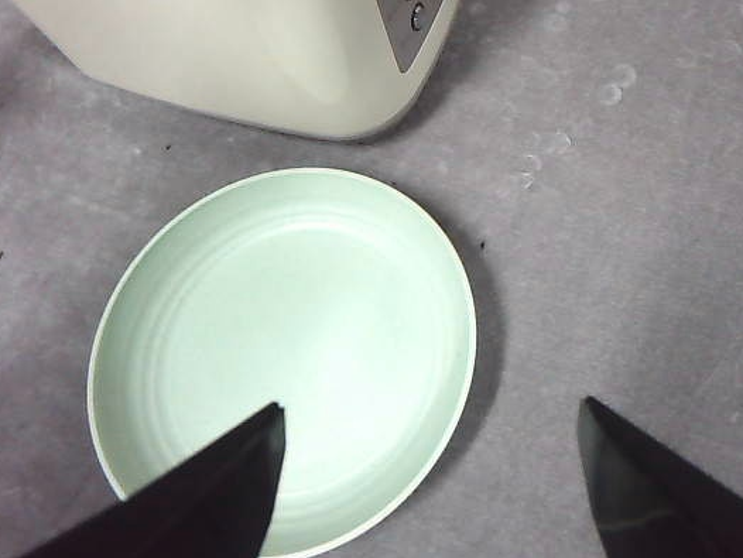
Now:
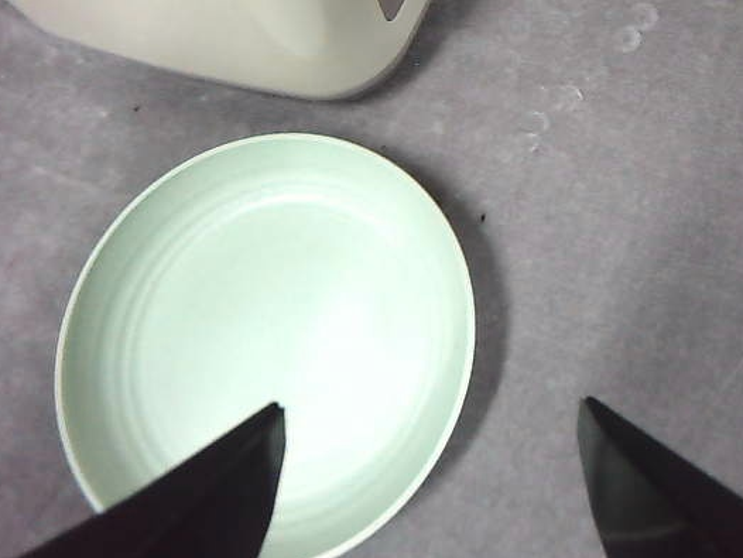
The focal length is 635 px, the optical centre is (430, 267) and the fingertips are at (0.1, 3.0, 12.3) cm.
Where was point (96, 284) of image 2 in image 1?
[128, 301]
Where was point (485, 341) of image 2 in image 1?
[484, 354]
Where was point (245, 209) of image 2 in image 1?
[267, 235]
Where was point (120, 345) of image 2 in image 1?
[148, 356]
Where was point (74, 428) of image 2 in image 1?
[103, 431]
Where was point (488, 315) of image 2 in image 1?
[487, 330]
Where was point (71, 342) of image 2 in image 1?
[102, 353]
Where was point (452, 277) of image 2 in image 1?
[455, 295]
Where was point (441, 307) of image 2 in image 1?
[445, 322]
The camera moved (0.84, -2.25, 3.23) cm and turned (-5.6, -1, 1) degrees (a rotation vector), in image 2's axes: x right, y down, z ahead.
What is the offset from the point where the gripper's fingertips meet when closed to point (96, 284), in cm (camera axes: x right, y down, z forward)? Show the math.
In image 1: (128, 301)
Lens distortion: small
Without the rotation = (128, 301) rotated by (5.6, 1, -1) degrees = (142, 244)
Parallax in x = 142 - 96 = 46 px
Pixels from centre = 142 - 430 = -288 px
Depth = (focal length * move right - pixels from centre * move ahead) / parallax = (635 * 0.84 - (-288) * 3.23) / 46 = (533.4 - (-930.24)) / 46 = 1463.64 / 46 = 31.8 cm
Right of the camera ≈ -16.6 cm
Down from the camera ≈ 0.8 cm
From the fingertips = (right, down, depth) - fingertips = (-16.6, 0.8, 31.8) - (0.1, 3.0, 12.3) = (-16.7, -2.2, 19.5) cm
Would the fingertips close on that exact spot? no
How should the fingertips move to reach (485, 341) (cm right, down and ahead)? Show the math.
In image 1: (484, 354)
Lens distortion: small
Without the rotation = (484, 354) rotated by (5.6, 1, -1) degrees = (496, 290)
Parallax in y = 290 - 341 = -51 px
Pixels from centre = 290 - 267 = 23 px
Depth = (focal length * move down - pixels from centre * move ahead) / parallax = (635 * (-2.25) - 23 * 3.23) / (-51) = (-1428.75 - 74.29) / (-51) = -1503.04 / (-51) = 29.5 cm
Right of the camera = (x - centre x) * depth / focal length = (485 - 430) * 29.5 / 635 = 2.6 cm
Down from the camera = (y - centre y) * depth / focal length = (341 - 267) * 29.5 / 635 = 3.4 cm
From the fingertips = (right, down, depth) - fingertips = (2.6, 3.4, 29.5) - (0.1, 3.0, 12.3) = (2.5, 0.4, 17.2) cm
Would the fingertips close on that exact spot? no
